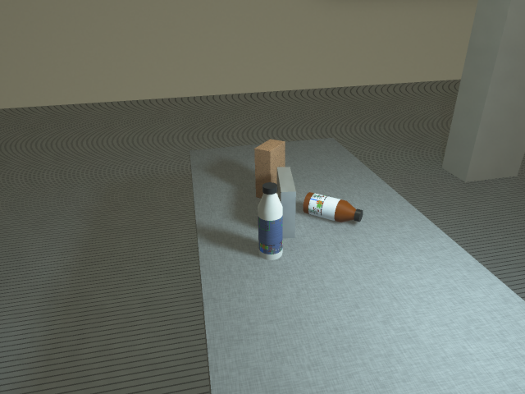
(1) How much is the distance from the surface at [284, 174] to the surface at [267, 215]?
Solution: About 18.4 centimeters.
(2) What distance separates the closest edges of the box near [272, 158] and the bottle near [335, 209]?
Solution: About 11.5 centimeters.
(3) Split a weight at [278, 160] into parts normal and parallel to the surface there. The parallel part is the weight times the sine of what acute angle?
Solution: About 90°.
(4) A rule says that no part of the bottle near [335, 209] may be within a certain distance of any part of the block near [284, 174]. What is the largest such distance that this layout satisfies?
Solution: About 3.0 centimeters.
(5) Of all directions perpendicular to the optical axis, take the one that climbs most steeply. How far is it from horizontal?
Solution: About 63°.
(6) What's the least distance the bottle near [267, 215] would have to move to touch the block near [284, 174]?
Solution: About 3.7 centimeters.
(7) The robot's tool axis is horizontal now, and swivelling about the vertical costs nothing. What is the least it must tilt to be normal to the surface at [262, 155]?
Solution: About 0°.
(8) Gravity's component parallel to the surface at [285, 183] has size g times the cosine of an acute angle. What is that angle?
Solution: About 90°.
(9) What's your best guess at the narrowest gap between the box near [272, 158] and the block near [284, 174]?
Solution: About 5.0 centimeters.
